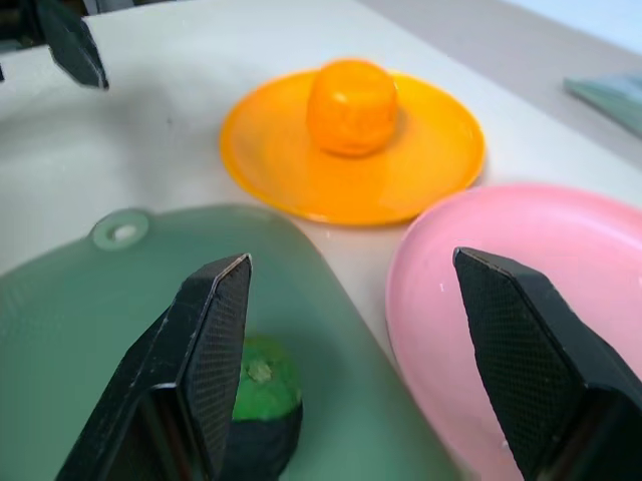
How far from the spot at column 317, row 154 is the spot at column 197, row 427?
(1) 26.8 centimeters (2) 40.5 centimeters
(1) 26.8 centimeters
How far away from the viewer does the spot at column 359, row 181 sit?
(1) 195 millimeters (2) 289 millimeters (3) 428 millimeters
(2) 289 millimeters
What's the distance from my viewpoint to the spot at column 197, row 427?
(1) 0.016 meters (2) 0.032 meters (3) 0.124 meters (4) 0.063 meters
(4) 0.063 meters
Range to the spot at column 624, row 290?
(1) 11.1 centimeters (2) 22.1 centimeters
(2) 22.1 centimeters
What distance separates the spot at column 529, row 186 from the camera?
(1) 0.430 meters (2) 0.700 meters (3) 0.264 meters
(3) 0.264 meters
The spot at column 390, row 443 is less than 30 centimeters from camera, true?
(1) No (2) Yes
(2) Yes
